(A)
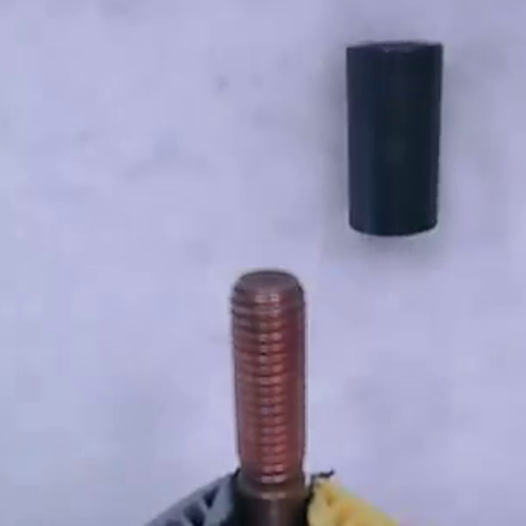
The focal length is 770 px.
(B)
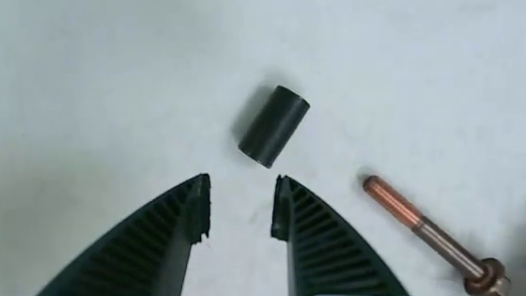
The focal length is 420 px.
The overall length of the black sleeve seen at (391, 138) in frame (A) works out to 0.035 meters.
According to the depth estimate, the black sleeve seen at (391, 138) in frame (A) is 0.145 meters from the camera.
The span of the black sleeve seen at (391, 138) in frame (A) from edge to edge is 0.018 meters.
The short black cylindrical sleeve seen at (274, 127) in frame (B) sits 0.187 meters from the camera.
